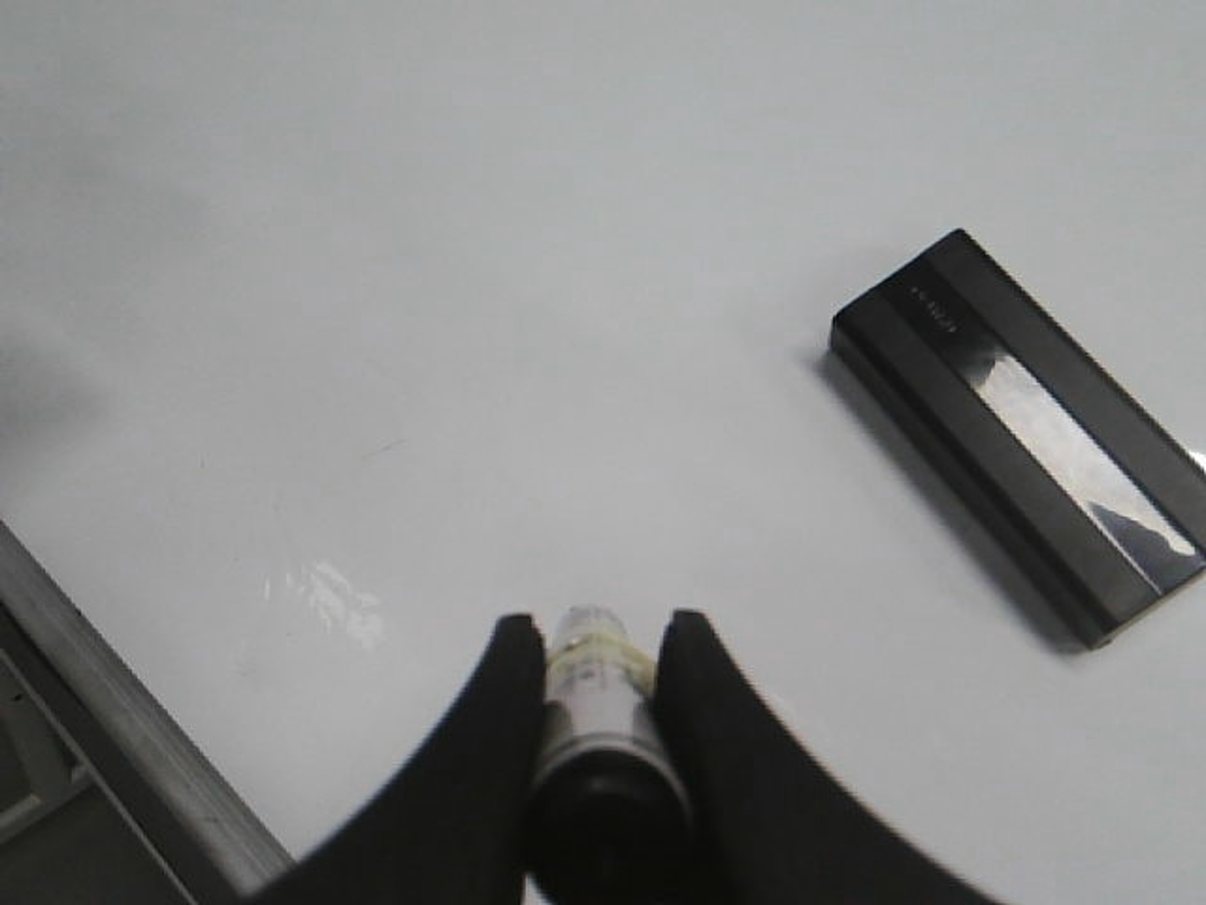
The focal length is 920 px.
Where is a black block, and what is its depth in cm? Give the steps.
Pixel: (1027, 455)
Edges: (905, 266), (1164, 597)
Apparent size = √((1164 - 905)² + (597 - 266)²) = 420 px
Actual size ≈ 12.0 cm
Distance from the camera = focal length · actual size / apparent size = 920 · 12.0 / 420 = 26.3 cm
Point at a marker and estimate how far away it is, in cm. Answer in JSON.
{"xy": [600, 689], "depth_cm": 10.0}
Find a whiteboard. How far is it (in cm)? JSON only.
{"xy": [473, 283], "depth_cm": 37.1}
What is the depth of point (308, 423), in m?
0.369
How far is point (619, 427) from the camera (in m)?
0.335
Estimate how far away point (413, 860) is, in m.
0.065
